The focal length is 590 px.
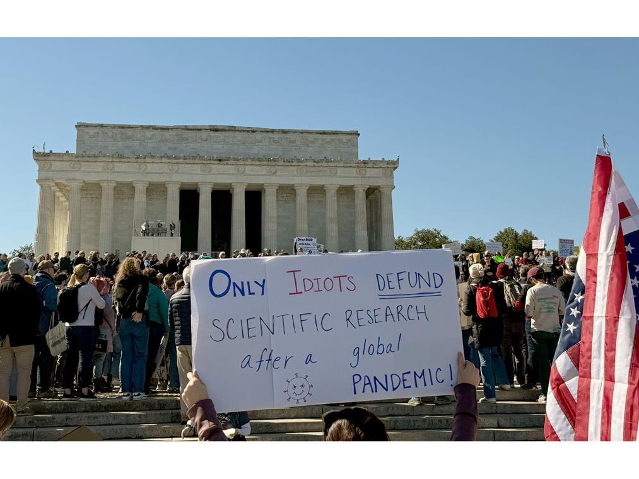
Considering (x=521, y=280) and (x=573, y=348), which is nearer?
(x=573, y=348)

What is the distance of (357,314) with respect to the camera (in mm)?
4687

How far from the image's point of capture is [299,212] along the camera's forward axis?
5456cm

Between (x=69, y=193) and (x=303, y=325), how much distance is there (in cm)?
5200

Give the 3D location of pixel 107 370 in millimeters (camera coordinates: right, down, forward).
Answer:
(-4535, 2800, 12581)

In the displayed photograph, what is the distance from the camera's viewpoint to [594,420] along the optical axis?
4370 millimetres

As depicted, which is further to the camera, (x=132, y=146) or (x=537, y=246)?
(x=132, y=146)

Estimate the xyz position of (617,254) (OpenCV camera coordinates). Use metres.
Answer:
(2.30, 0.12, 4.55)

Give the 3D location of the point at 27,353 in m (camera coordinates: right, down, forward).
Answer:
(-4.49, 1.75, 9.04)

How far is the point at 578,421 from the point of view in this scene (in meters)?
4.51

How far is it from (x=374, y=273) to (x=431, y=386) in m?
0.98

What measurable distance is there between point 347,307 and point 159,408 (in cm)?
657

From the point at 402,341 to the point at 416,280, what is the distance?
1.68ft

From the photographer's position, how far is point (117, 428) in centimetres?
879

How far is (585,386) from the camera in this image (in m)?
4.50

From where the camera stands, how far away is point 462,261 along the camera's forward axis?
25.5 meters

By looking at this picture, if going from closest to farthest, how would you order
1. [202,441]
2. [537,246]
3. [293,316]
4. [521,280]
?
[202,441] < [293,316] < [521,280] < [537,246]

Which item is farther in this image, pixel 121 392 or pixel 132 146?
pixel 132 146

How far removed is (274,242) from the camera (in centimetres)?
5431

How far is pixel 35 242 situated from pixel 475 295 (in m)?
48.5

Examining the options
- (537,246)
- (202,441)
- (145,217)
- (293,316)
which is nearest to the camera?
(202,441)

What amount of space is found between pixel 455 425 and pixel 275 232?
5061 centimetres

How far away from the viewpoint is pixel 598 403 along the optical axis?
4.38 metres
